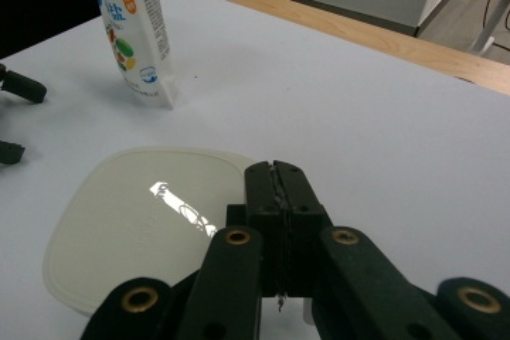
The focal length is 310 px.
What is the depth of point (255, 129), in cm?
31.0
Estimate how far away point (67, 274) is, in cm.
22.6
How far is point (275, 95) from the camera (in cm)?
34.2
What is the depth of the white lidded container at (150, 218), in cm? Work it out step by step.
Physical size ≈ 15.8 cm
Edges: (81, 312), (191, 149)
Size in the image = √((191 − 81)² + (312 − 149)²) = 197 px
Distance from the camera = focal length × physical size / size in the image = 310 × 15.8 / 197 = 24.9 cm
